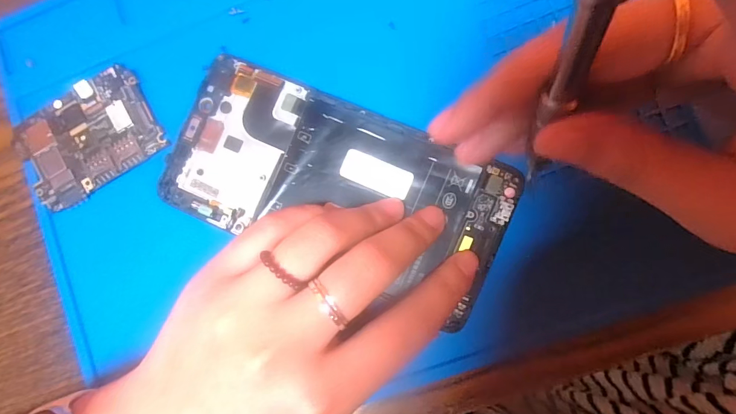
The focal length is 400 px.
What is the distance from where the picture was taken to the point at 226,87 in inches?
7.18

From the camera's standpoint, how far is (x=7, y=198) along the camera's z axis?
20.1cm

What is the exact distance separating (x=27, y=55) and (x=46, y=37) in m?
0.014

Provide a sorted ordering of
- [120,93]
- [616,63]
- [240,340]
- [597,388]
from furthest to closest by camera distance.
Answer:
[597,388]
[120,93]
[240,340]
[616,63]

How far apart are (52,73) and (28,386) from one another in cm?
15.1

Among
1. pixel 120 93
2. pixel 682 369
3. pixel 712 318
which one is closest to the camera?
pixel 712 318

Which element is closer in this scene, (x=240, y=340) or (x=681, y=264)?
(x=240, y=340)

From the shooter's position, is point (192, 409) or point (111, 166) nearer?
point (192, 409)

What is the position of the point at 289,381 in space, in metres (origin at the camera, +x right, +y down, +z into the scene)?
(-0.023, 0.052, 0.120)

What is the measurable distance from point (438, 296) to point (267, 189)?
87 millimetres

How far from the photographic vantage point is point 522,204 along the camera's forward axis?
6.92 inches

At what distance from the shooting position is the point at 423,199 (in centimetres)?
17.1

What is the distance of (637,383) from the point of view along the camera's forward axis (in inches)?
12.00

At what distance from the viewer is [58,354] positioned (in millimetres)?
194

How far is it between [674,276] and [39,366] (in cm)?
28.6

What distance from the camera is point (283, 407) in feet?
0.393

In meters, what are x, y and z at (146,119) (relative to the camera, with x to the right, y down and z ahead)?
(-0.103, -0.041, 0.188)

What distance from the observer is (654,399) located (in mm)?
291

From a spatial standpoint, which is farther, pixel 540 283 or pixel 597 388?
pixel 597 388

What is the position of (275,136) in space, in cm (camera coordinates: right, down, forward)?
(-4.1, -3.1, 17.9)

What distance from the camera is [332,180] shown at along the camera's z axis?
176 millimetres

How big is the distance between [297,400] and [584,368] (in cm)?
12.0
